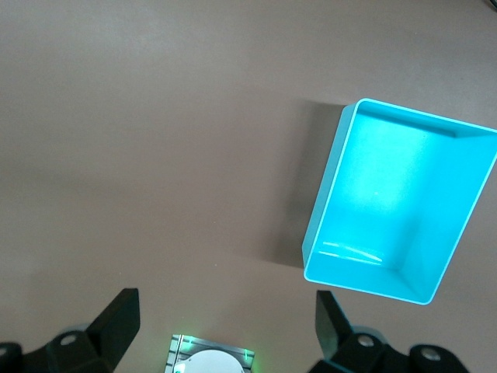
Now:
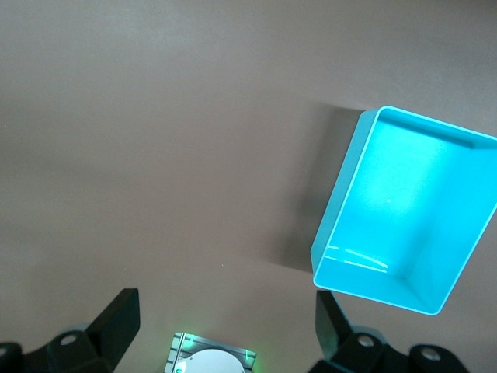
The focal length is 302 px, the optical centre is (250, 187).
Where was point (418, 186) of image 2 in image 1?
[404, 177]
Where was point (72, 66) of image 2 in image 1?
[59, 76]
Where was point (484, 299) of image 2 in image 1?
[477, 287]
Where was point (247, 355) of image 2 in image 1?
[246, 355]
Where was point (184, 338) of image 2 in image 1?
[182, 340]
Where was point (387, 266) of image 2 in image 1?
[379, 259]
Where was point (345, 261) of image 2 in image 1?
[338, 256]
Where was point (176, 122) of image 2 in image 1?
[163, 125]
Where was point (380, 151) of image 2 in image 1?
[364, 145]
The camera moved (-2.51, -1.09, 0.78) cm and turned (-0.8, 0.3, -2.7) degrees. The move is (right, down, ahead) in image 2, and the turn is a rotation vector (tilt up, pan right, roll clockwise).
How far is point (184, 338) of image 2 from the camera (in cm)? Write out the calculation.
Match in image 1: (182, 340)
Lens distortion: small
Corrected for the turn = (182, 340) rotated by (0.8, -0.3, 2.7) degrees = (174, 332)
Disparity in x = 174 - 184 = -10 px
Pixels from centre = 174 - 250 = -76 px
Depth = (focal length * move right - pixels from centre * move ahead) / disparity = (302 * (-2.51) - (-76) * 0.78) / (-10) = (-758.02 - (-59.28)) / (-10) = -698.74 / (-10) = 69.9 cm
